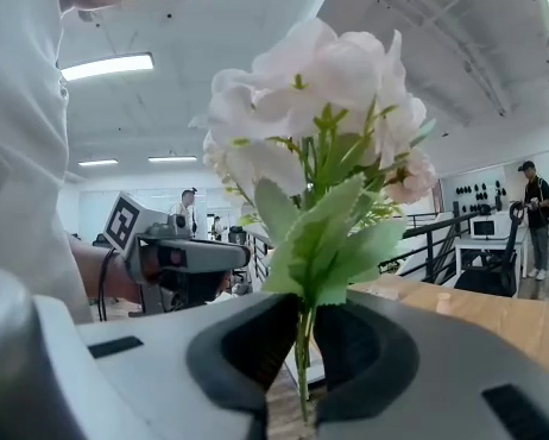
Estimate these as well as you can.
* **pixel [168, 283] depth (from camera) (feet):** 0.7
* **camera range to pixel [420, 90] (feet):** 7.7
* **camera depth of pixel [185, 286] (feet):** 0.7
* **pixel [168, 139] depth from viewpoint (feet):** 15.2
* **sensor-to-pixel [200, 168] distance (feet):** 17.3
